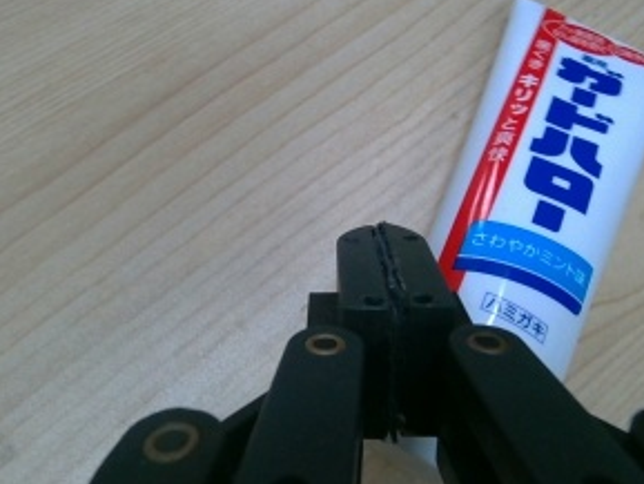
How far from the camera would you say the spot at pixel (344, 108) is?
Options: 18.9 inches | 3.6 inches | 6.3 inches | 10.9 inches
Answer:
6.3 inches
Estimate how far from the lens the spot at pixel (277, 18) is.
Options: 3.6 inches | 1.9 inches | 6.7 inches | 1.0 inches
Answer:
6.7 inches
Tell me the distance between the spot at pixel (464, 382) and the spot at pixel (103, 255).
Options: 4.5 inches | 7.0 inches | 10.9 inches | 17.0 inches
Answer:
4.5 inches
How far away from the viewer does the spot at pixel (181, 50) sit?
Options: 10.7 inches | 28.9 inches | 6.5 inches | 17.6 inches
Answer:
6.5 inches
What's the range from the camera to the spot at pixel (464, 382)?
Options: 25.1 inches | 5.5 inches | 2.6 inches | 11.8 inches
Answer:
2.6 inches
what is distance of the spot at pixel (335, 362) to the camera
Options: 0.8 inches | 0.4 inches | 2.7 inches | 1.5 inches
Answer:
2.7 inches
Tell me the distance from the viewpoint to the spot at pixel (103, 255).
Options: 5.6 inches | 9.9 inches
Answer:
5.6 inches
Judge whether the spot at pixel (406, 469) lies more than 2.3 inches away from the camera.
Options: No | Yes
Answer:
Yes
